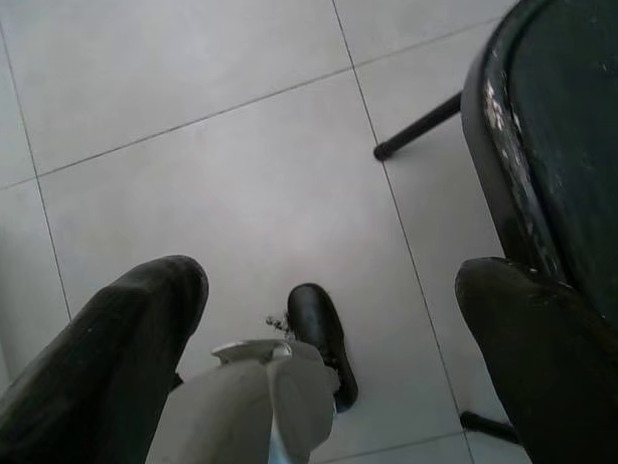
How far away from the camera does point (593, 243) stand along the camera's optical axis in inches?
7.36

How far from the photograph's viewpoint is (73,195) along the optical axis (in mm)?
686

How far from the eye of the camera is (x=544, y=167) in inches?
7.65

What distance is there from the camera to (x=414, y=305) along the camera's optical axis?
60.8 centimetres

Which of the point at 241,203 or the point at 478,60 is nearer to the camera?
the point at 478,60

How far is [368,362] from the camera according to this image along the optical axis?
0.620 metres

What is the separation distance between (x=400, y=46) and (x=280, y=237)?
0.342 m

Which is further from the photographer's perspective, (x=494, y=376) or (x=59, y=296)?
(x=59, y=296)

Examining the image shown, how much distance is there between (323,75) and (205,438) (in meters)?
0.560

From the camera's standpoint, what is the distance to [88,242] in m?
0.685

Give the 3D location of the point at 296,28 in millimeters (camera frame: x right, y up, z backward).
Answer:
(-20, 318, -628)

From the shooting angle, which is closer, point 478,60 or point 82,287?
point 478,60

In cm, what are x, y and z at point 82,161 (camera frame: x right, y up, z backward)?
(-38.5, 11.9, -68.2)

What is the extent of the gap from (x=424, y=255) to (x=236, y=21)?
0.470 m

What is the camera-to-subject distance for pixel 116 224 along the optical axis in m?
0.677

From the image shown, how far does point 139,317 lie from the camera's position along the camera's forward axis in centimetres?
7.0

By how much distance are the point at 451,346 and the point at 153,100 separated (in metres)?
0.608

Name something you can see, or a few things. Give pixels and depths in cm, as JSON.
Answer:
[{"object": "black round-edged seat", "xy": [559, 129], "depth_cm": 19.6}]
